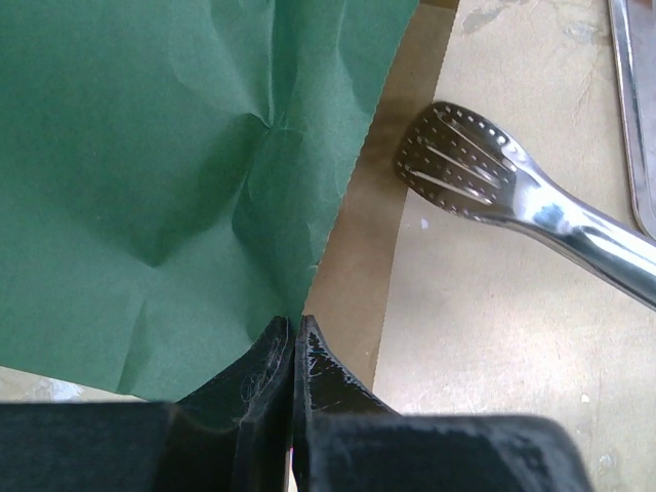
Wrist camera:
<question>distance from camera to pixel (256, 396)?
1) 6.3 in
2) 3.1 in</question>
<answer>2</answer>
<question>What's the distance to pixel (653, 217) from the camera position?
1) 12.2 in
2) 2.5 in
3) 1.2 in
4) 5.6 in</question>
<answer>1</answer>
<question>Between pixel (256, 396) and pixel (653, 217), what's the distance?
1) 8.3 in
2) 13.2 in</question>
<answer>2</answer>
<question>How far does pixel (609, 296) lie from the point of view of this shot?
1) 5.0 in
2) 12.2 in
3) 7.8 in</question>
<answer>2</answer>
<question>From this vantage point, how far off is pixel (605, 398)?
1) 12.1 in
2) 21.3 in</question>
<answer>1</answer>
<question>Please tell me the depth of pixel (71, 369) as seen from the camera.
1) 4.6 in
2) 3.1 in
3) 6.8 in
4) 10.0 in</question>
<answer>4</answer>
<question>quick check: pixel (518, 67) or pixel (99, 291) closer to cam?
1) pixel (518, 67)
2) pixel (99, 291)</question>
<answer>2</answer>
